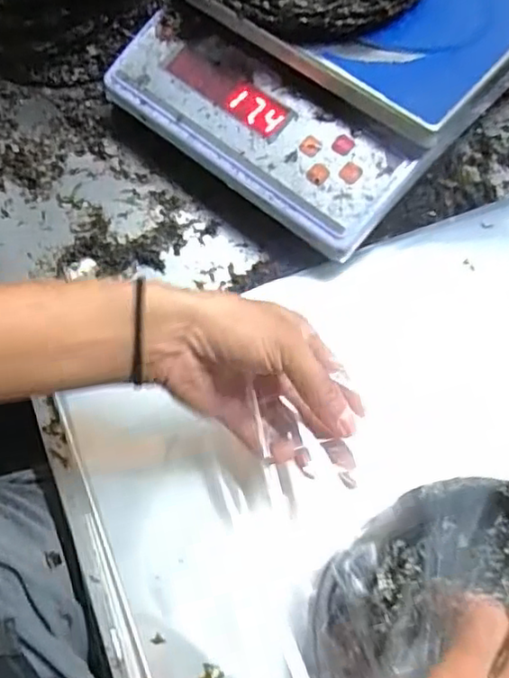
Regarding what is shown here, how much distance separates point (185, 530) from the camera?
1.563 feet

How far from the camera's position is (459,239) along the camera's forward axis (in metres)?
0.541

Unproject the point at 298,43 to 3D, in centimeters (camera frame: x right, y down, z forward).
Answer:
(3.4, -23.2, 49.8)

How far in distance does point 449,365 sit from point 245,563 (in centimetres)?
22.1

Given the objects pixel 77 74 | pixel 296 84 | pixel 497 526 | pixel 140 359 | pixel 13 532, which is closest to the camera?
pixel 140 359

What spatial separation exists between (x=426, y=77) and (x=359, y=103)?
52 millimetres

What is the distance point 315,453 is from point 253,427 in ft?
0.382

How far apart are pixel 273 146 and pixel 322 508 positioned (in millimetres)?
290

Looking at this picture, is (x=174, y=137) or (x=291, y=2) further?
(x=174, y=137)

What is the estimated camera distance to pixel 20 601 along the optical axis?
0.424 m

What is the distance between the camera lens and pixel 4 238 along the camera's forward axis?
0.543m

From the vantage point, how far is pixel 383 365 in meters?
0.520

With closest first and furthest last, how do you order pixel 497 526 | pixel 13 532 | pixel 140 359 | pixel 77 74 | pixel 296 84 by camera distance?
1. pixel 140 359
2. pixel 497 526
3. pixel 13 532
4. pixel 296 84
5. pixel 77 74

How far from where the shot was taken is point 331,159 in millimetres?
507

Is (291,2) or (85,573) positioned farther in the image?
(291,2)

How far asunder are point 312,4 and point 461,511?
0.377 m

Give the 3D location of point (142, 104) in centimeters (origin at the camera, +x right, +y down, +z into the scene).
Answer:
(-9.9, -20.6, 54.6)

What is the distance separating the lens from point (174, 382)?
1.150 feet

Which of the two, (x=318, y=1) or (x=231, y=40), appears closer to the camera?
(x=318, y=1)

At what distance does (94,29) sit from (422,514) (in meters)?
0.532

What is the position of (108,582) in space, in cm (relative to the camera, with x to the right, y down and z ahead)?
(-10.0, 16.6, 43.0)

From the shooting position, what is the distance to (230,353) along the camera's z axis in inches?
13.44

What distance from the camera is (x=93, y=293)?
338 mm
